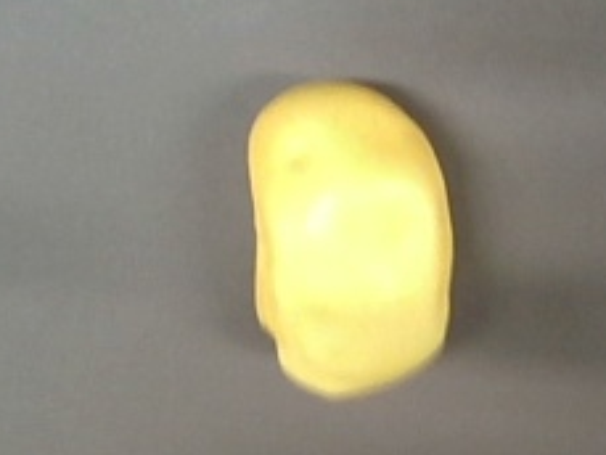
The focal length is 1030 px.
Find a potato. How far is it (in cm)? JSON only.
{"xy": [350, 242], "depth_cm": 26.1}
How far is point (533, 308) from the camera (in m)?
0.319
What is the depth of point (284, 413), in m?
0.330
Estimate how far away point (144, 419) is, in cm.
33.2
